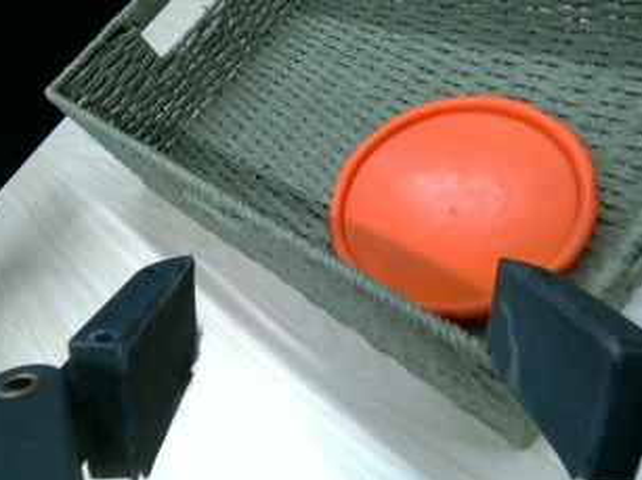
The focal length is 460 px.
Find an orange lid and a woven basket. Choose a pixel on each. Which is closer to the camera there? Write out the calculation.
Orange lid: at (466, 183), depth ≈ 27.1 cm
Woven basket: at (233, 118), depth ≈ 42.2 cm
Comparison: 27.1 < 42.2
Answer: orange lid
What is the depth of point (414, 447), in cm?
23.8
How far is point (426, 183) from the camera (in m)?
0.28
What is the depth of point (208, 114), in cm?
44.2
